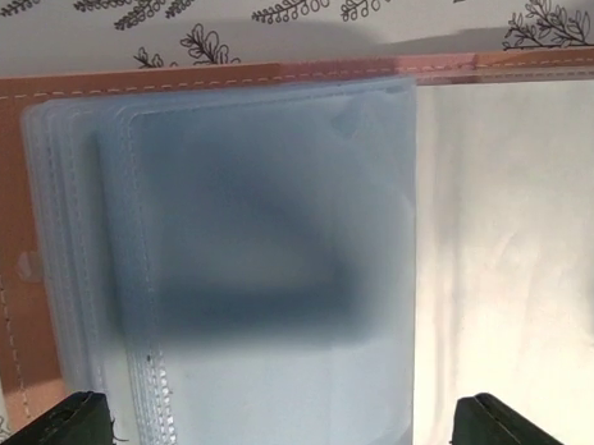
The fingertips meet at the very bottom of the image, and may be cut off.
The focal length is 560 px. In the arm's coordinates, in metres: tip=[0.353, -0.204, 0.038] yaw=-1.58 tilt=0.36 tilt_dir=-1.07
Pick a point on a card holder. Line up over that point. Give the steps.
Card holder: at (225, 198)
Spot straight below the gripper: (264, 385)
Error right in the image ≈ -0.005 m
Error up in the image ≈ 0.038 m
Image right, in the arm's axes = (cos(yaw), sin(yaw)) = (cos(-1.58), sin(-1.58)) = (-0.009, -1.000)
Image up, in the arm's axes = (-sin(yaw), cos(yaw)) = (1.000, -0.009)
Move = error right × image right + error up × image up = -0.005 × (-0.009, -1.000) + 0.038 × (1.000, -0.009) = (0.038, 0.005) m
Goal = tip + move = (0.353, -0.204) + (0.038, 0.005) = (0.391, -0.199) m
Length of the move = √(0.038² + 0.005²) = 0.038 m
Lined up before the move (within 0.02 m)? 0.038 ≥ 0.02, so no
